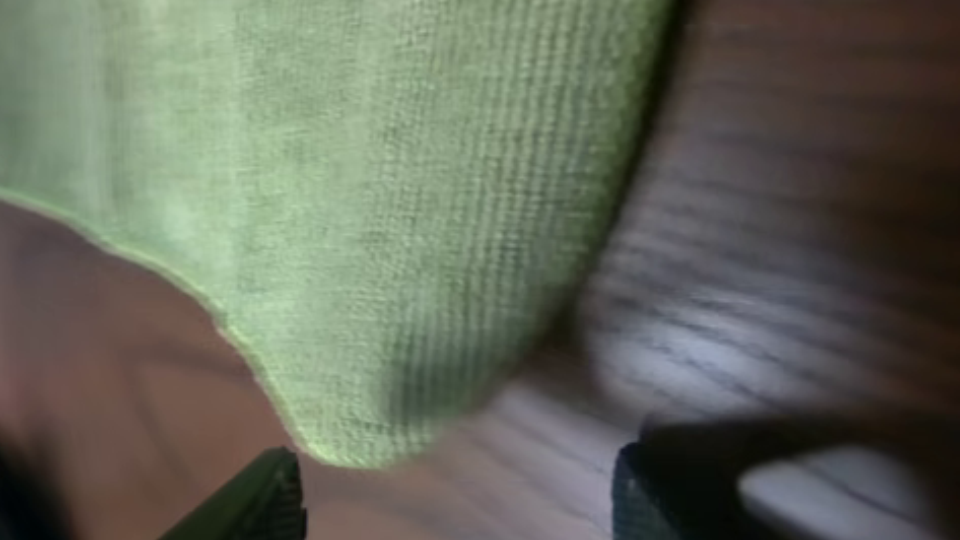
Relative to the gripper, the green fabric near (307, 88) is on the left.
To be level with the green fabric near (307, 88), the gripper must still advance 2 in.
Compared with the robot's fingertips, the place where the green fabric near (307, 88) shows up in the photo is higher.
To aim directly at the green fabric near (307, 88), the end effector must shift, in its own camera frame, up.
